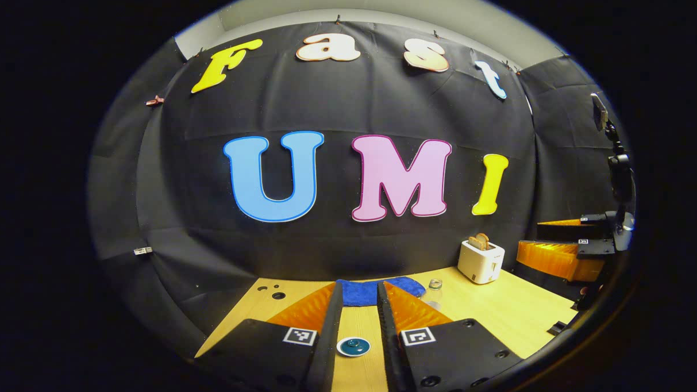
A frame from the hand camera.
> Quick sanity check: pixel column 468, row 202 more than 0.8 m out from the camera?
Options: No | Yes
No
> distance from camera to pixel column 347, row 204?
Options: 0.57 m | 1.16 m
0.57 m
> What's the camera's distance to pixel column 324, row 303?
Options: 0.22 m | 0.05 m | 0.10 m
0.10 m
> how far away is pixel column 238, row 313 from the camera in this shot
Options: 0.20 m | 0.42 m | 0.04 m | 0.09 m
0.42 m
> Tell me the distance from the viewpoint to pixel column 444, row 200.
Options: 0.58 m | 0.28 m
0.58 m
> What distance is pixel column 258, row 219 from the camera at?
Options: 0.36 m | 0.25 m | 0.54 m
0.54 m
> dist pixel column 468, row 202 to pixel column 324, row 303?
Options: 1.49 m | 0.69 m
0.69 m
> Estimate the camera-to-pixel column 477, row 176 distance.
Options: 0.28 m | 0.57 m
0.57 m
